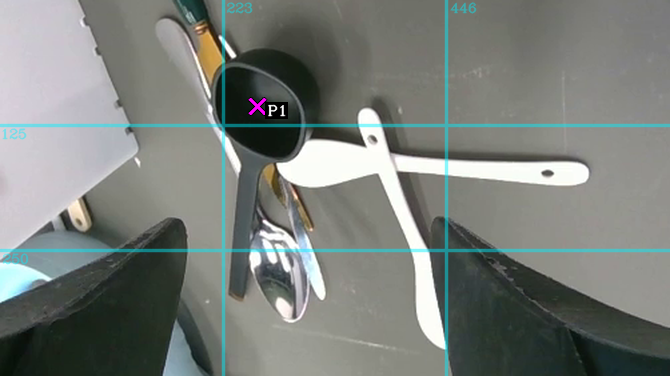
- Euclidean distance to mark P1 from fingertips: 0.09 m
